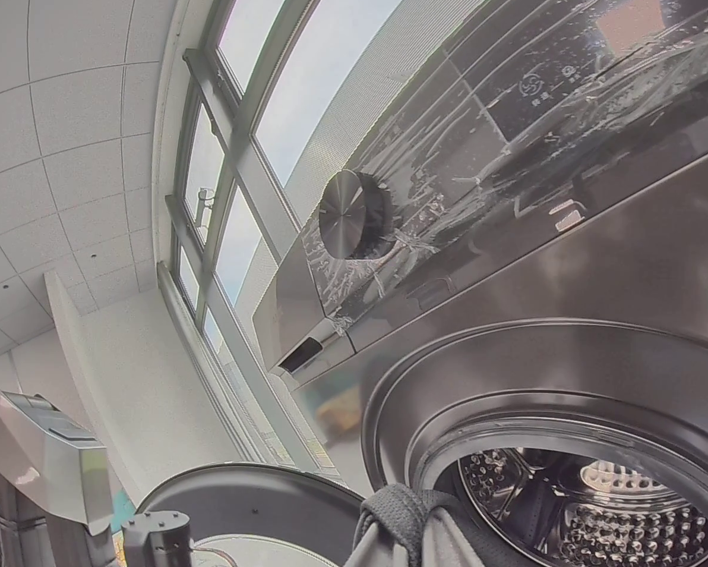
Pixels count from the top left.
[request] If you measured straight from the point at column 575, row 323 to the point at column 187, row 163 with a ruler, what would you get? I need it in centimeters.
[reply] approximately 287 centimetres
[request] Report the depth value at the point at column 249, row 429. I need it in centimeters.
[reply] approximately 345 centimetres
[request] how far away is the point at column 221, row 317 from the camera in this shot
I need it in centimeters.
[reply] approximately 270 centimetres
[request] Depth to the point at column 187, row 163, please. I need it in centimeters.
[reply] approximately 238 centimetres
